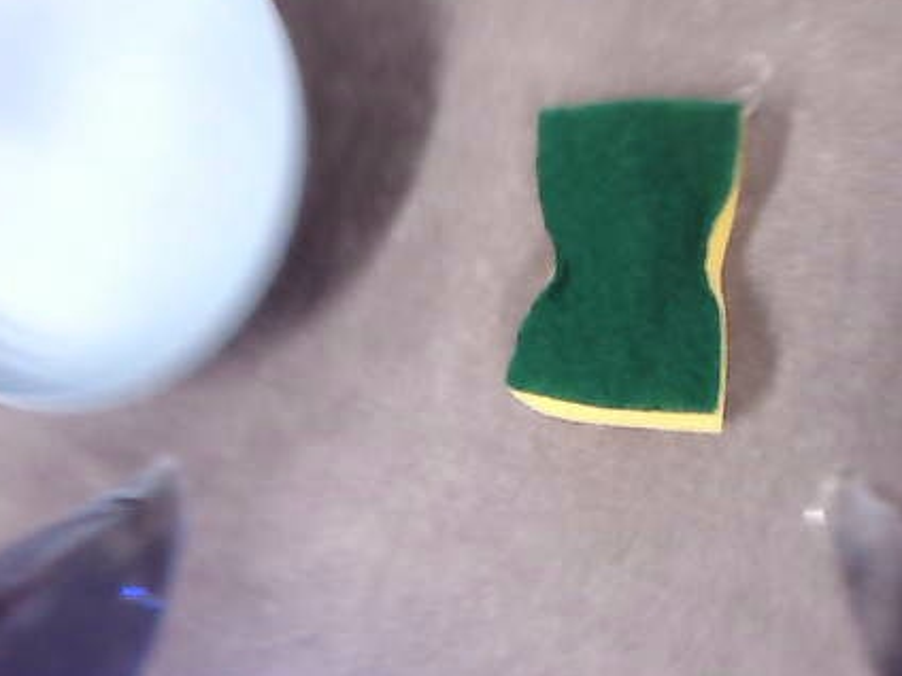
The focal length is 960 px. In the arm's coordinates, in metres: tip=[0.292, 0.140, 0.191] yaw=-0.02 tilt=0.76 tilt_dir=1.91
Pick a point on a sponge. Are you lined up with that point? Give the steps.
Sponge: at (632, 262)
Going straight down, the gripper lands at: (690, 574)
Offset right in the image ~ -0.008 m
Offset up in the image ~ 0.091 m
Image right, in the arm's axes = (cos(yaw), sin(yaw)) = (cos(-0.02), sin(-0.02)) = (1.000, -0.020)
Image up, in the arm's axes = (-sin(yaw), cos(yaw)) = (0.020, 1.000)
Move = offset right * image right + offset up * image up = -0.008 * (1.000, -0.020) + 0.091 * (0.020, 1.000) = (-0.006, 0.091) m
Target = tip + move = (0.292, 0.140) + (-0.006, 0.091) = (0.286, 0.231) m
Length of the move = sqrt((-0.006)**2 + 0.091**2) = 0.091 m
Lined up (within 0.02 m)? 0.091 >= 0.02, so no
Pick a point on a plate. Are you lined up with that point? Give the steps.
Plate: at (47, 120)
Going straight down, the gripper lands at: (690, 574)
Offset right in the image ~ -0.270 m
Offset up in the image ~ 0.197 m
Image right, in the arm's axes = (cos(yaw), sin(yaw)) = (cos(-0.02), sin(-0.02)) = (1.000, -0.020)
Image up, in the arm's axes = (-sin(yaw), cos(yaw)) = (0.020, 1.000)
Move = offset right * image right + offset up * image up = -0.270 * (1.000, -0.020) + 0.197 * (0.020, 1.000) = (-0.266, 0.202) m
Target = tip + move = (0.292, 0.140) + (-0.266, 0.202) = (0.026, 0.342) m
Length of the move = sqrt((-0.266)**2 + 0.202**2) = 0.334 m
Lined up (within 0.02 m)? 0.334 >= 0.02, so no
